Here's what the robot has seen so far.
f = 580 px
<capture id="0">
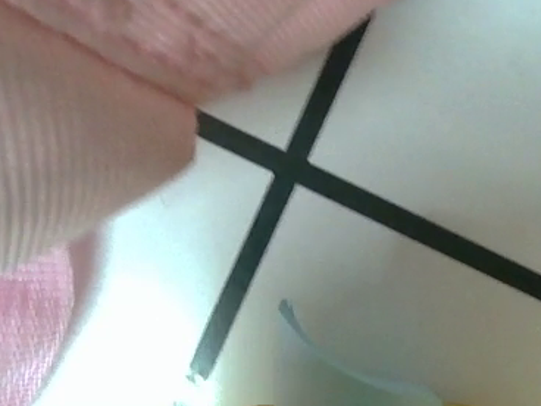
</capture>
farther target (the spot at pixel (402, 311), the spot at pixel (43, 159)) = the spot at pixel (402, 311)
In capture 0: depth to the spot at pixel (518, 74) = 83 millimeters
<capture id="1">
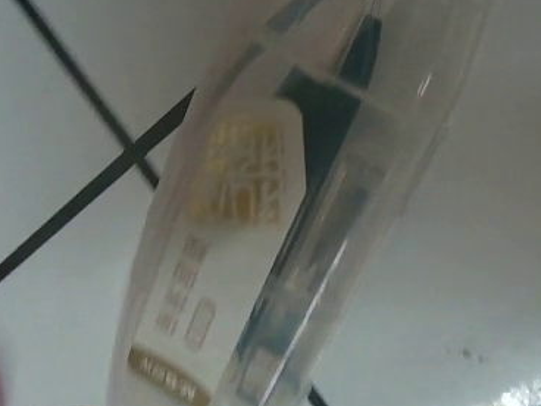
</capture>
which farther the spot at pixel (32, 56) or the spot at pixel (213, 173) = the spot at pixel (32, 56)
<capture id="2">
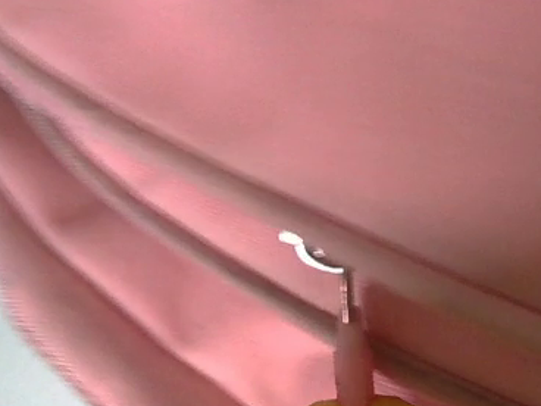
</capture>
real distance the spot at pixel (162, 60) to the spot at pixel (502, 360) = 84 millimeters
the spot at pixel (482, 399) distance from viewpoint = 95 millimeters
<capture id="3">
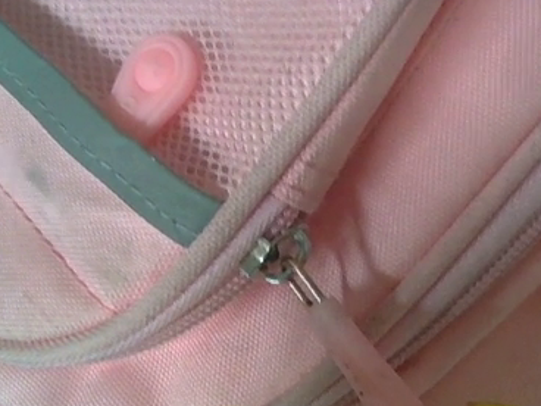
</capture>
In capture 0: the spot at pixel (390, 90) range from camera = 87 millimeters
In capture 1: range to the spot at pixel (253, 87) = 121 millimeters
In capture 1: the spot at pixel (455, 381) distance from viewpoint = 125 millimeters
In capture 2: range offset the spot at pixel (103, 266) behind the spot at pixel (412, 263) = 51 millimeters
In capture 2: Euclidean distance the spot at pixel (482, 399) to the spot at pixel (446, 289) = 21 millimeters
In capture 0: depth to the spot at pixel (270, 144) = 92 millimeters
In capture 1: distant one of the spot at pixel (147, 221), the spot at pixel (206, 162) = the spot at pixel (147, 221)
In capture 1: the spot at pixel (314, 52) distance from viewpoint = 117 millimeters
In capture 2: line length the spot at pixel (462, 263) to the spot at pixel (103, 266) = 90 millimeters
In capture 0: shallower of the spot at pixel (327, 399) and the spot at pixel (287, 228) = the spot at pixel (327, 399)
